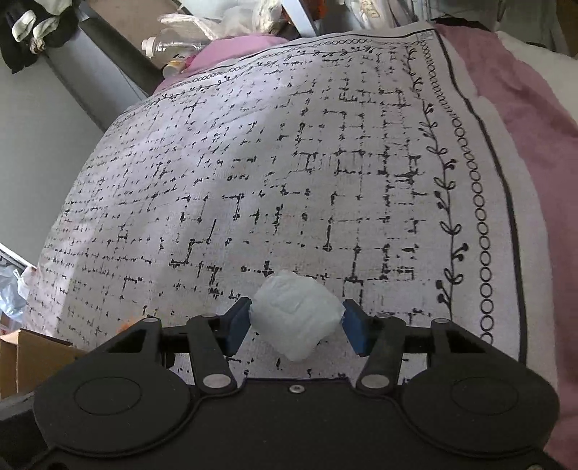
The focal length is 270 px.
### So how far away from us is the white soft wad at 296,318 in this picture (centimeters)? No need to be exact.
12 cm.

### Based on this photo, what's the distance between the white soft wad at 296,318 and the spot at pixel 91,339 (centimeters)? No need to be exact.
26 cm.

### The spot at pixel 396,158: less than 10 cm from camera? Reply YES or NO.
NO.

